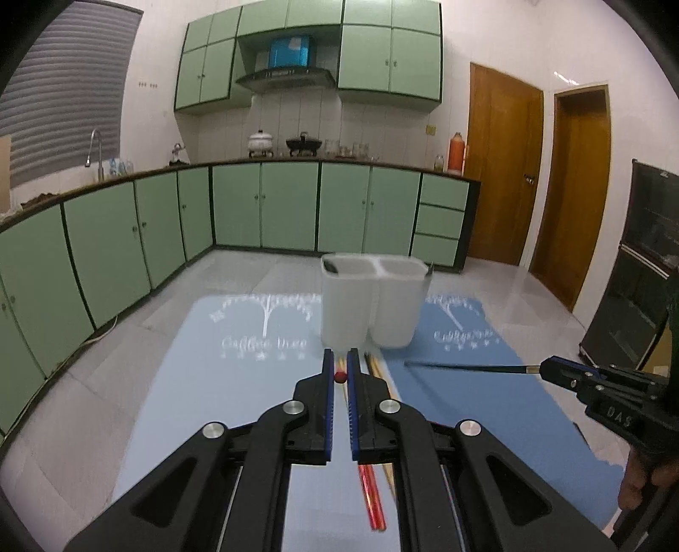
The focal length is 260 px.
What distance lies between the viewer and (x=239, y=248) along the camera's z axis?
2.123m

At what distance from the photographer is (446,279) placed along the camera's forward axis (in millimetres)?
1861

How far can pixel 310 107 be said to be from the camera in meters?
1.942

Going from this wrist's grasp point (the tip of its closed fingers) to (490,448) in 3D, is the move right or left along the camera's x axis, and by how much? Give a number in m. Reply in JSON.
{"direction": "right", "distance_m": 0.039}

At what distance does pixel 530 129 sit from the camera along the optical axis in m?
1.685

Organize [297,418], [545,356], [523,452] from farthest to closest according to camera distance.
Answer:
[545,356] → [523,452] → [297,418]

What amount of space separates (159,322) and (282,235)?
1.168 m

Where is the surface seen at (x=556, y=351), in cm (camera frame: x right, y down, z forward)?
(130.0, 37.4, 112.3)

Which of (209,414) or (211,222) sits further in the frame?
(211,222)

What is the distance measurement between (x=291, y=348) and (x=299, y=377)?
57 millimetres

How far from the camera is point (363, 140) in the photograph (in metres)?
2.044

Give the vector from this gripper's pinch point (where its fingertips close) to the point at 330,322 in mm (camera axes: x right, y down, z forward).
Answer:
(-12, 11, 222)

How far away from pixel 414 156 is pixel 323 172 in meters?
0.922

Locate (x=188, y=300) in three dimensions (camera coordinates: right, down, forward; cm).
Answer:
(-90.1, 6.8, 137.0)

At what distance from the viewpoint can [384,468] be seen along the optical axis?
21.0 centimetres

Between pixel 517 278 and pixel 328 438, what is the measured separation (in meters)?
2.615

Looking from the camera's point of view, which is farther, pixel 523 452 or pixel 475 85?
pixel 475 85

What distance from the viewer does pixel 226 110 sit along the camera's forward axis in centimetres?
196.9

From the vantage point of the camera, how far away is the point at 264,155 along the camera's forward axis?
6.351 feet

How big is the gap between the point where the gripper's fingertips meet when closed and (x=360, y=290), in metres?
0.197

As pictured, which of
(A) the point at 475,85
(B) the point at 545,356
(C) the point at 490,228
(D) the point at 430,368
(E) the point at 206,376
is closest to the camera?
(E) the point at 206,376

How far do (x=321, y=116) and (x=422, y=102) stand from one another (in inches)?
36.22

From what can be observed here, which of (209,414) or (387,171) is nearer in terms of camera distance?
(209,414)

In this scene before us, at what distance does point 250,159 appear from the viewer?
174.1 centimetres

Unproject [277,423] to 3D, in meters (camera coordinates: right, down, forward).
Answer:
(-0.018, 0.039, 0.067)

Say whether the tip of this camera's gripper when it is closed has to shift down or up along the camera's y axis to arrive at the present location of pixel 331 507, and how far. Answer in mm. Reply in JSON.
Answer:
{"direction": "down", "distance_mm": 161}

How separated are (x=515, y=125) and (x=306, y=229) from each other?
7.461 feet
